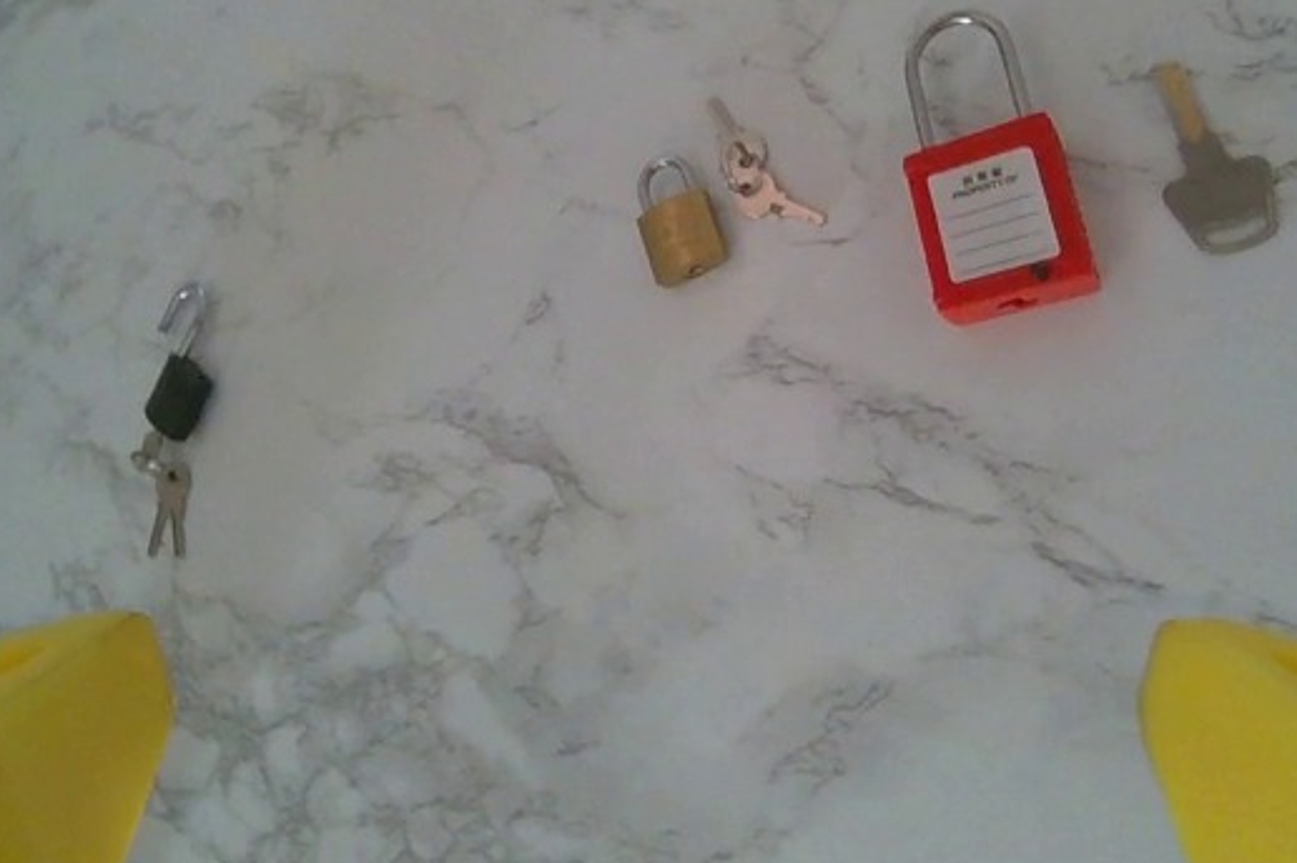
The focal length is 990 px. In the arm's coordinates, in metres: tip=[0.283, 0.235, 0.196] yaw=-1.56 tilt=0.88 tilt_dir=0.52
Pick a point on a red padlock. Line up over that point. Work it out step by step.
Red padlock: pixel (997, 224)
Spot straight below the gripper: (1030, 625)
Error right in the image: about 0.007 m, after correcting for the viewing angle (in raw pixels, the point is left of the landing spot)
Error up in the image: about 0.097 m
Image right, in the arm's axes = (cos(yaw), sin(yaw)) = (cos(-1.56), sin(-1.56)) = (0.011, -1.000)
Image up, in the arm's axes = (-sin(yaw), cos(yaw)) = (1.000, 0.011)
Move = error right * image right + error up * image up = 0.007 * (0.011, -1.000) + 0.097 * (1.000, 0.011) = (0.097, -0.006) m
Goal = tip + move = (0.283, 0.235) + (0.097, -0.006) = (0.380, 0.229) m
Length of the move = sqrt(0.097^2 + (-0.006)^2) = 0.097 m
Lined up to begin with (within 0.02 m)? 0.097 >= 0.02, so no
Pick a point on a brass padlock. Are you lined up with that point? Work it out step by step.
Brass padlock: pixel (683, 229)
Spot straight below the gripper: (1030, 625)
Error right in the image: about -0.088 m
Error up in the image: about 0.116 m
Image right, in the arm's axes = (cos(yaw), sin(yaw)) = (cos(-1.56), sin(-1.56)) = (0.011, -1.000)
Image up, in the arm's axes = (-sin(yaw), cos(yaw)) = (1.000, 0.011)
Move = error right * image right + error up * image up = -0.088 * (0.011, -1.000) + 0.116 * (1.000, 0.011) = (0.115, 0.089) m
Goal = tip + move = (0.283, 0.235) + (0.115, 0.089) = (0.398, 0.324) m
Length of the move = sqrt(0.115^2 + 0.089^2) = 0.145 m
Lined up (within 0.02 m)? 0.145 >= 0.02, so no
